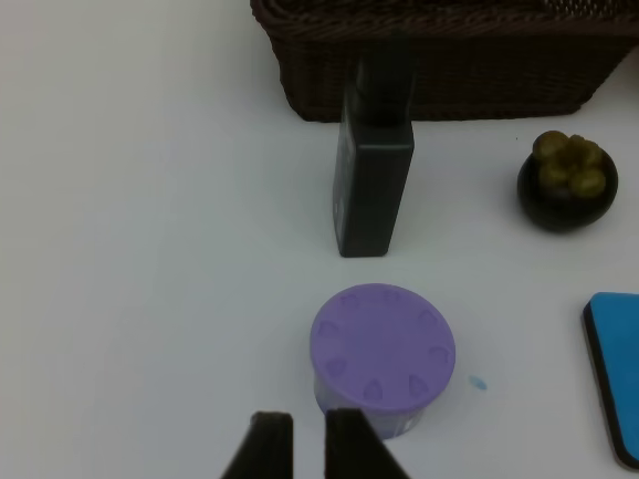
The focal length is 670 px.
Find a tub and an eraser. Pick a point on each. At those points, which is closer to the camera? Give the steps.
Tub: at (383, 354), depth ≈ 34.7 cm
Eraser: at (615, 366), depth ≈ 39.2 cm
Depths: 34.7 < 39.2
Closer to the camera: tub
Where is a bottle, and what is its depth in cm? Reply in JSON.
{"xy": [376, 176], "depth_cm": 38.3}
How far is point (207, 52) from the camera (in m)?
0.574
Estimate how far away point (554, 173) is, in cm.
43.1
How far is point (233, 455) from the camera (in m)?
0.367
